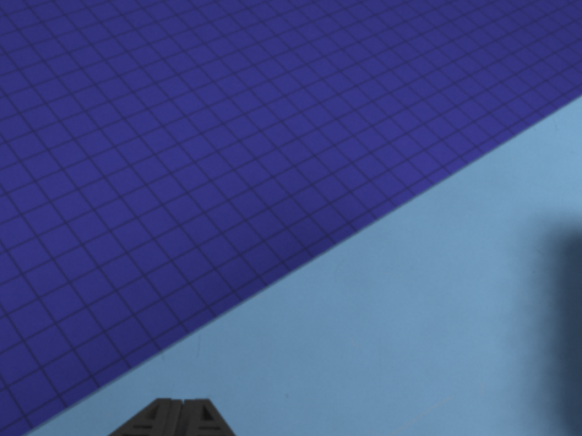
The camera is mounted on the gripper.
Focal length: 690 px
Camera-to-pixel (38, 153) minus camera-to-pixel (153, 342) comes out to 0.5 feet.
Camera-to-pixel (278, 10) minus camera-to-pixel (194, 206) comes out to 1.2 feet.
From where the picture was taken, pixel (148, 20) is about 4.6 feet away.
